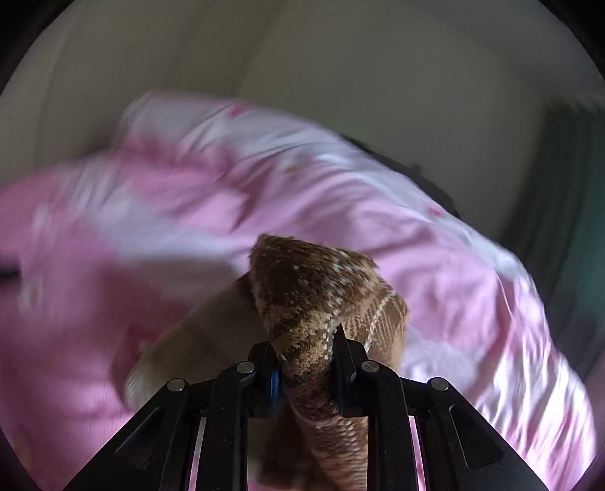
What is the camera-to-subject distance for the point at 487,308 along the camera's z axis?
32.9cm

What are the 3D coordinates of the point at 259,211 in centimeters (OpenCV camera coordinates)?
(-8.2, -8.4, 40.2)

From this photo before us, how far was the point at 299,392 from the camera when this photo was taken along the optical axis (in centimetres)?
7.9

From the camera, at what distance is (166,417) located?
0.045 metres

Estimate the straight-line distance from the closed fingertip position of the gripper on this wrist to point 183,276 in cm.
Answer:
20.2

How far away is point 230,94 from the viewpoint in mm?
1727

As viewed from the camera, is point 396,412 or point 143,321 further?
point 143,321

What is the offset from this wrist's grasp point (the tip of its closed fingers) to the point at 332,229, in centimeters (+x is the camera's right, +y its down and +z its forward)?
(4.5, -8.6, 26.0)

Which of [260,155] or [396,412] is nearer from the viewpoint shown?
[396,412]

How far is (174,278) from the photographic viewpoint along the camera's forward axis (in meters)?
0.251

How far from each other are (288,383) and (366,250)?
1.024 ft

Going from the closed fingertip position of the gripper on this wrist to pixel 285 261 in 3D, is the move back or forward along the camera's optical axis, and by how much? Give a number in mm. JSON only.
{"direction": "back", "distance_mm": 29}

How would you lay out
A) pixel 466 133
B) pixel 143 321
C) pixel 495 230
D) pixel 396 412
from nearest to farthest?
pixel 396 412
pixel 143 321
pixel 466 133
pixel 495 230

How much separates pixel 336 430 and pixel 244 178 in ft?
1.523

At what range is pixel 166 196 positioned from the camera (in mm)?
363

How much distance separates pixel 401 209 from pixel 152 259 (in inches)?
17.25

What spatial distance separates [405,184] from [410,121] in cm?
169.6

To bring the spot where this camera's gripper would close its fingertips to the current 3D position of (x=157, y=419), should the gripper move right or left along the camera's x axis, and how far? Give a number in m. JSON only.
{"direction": "left", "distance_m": 0.045}

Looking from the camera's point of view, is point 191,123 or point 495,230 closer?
point 191,123

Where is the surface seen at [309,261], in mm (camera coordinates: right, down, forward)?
(1, 1, 100)

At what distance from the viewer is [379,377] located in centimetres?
6.5

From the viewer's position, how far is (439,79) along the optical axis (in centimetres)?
143.8

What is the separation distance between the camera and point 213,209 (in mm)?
380

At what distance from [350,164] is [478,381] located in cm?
51.0

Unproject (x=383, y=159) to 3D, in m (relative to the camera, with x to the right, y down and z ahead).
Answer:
(0.666, -0.850, 1.797)

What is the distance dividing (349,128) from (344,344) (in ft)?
6.989

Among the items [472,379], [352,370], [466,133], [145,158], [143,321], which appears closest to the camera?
[352,370]
